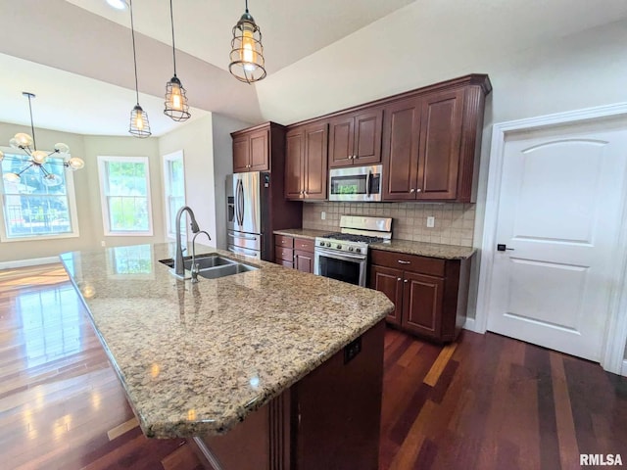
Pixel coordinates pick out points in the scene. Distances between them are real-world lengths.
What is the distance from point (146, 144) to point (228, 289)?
5629mm

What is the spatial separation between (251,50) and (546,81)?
8.00 feet

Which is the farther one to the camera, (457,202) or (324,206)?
(324,206)

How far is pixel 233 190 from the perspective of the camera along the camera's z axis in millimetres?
3926

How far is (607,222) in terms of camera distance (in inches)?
83.0

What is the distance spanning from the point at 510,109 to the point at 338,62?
1.68 m

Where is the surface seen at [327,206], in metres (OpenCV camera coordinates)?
(0.20, -0.41, 3.85)

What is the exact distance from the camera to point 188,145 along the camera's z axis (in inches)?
179

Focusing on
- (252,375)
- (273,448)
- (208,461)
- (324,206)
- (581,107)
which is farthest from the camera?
(324,206)

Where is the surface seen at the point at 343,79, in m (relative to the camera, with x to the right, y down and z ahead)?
(0.33, -1.70, 2.94)

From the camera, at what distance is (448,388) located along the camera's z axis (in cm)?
195

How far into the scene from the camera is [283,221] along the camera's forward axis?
3920 millimetres

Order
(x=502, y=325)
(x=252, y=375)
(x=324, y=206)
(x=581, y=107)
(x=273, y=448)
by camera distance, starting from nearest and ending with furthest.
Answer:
(x=252, y=375) → (x=273, y=448) → (x=581, y=107) → (x=502, y=325) → (x=324, y=206)

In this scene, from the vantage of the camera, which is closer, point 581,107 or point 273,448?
point 273,448

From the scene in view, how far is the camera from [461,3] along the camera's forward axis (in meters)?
1.94

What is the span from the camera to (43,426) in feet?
5.22

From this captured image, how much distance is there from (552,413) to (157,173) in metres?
6.75

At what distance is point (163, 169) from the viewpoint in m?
5.59

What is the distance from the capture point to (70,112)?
163 inches

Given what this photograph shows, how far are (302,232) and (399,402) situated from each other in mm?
2346

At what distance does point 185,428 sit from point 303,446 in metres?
0.46

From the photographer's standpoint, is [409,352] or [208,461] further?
[409,352]

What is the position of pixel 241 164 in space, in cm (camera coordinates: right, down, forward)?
(-110, -107, 409)
